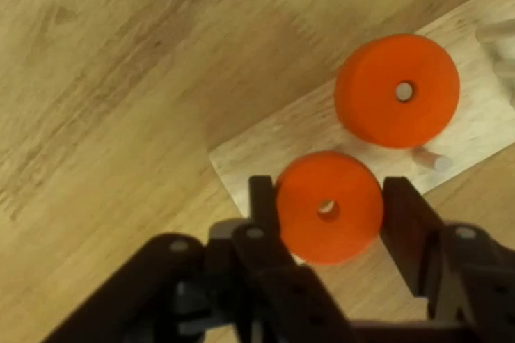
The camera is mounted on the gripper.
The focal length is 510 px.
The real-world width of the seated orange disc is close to 38mm.
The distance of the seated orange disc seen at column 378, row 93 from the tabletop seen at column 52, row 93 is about 119mm.
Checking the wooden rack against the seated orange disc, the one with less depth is the seated orange disc.
